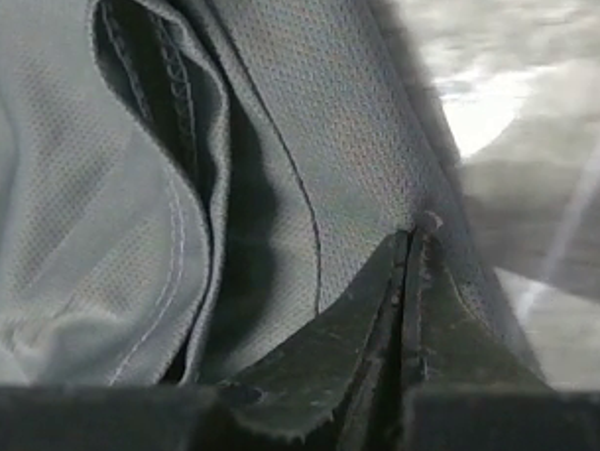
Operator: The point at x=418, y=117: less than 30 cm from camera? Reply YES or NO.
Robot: YES
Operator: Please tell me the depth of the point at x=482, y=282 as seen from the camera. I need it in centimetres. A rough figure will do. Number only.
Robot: 15
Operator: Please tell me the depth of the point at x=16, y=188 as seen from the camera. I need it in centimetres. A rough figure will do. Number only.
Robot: 22
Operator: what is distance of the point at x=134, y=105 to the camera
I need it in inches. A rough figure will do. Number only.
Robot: 7
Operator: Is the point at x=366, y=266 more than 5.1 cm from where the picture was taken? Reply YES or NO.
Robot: YES
